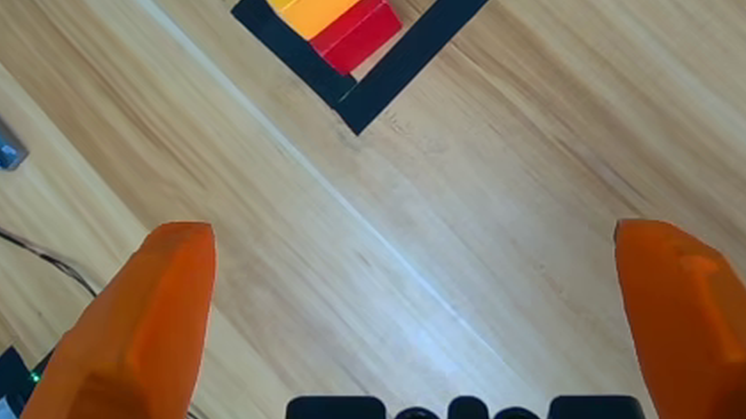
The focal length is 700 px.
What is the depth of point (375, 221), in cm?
35.8
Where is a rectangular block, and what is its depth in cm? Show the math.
Location: (363, 31)
Endpoints: (326, 60), (390, 7)
Span in pixels = √((390 − 326)² + (60 − 7)²) = 83 px
Physical span ≈ 4.0 cm
Distance = focal length × physical span ÷ span in pixels = 700 × 4.0 ÷ 83 = 33.7 cm
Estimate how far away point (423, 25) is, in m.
0.357
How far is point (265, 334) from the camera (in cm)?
36.8
